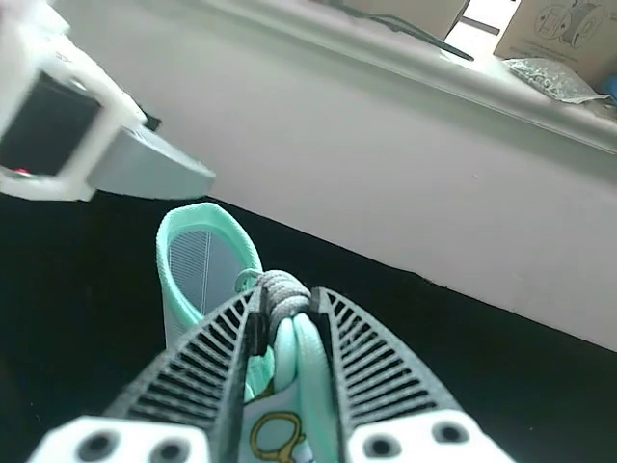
70 cm — is the surface at <579, 40> closer than that to the camera? Format: JSON Answer: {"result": true}
Depth to the surface at <514, 315>, please. (Unit: cm) Format: JSON Answer: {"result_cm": 56.1}
Note to self: check how much farther the surface at <42, 407> is from the camera than the surface at <138, 421>. (Unit: cm) Format: JSON Answer: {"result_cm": 25.7}
Say whether the surface at <593, 158> is located less than 20 cm from the camera that shot this. Format: JSON Answer: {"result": false}
Quick one: depth of the surface at <562, 307>? (Unit: cm) Format: JSON Answer: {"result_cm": 53.3}
What's the distance from my viewpoint to the surface at <494, 149>? (Unit: cm) Format: JSON Answer: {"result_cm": 43.5}
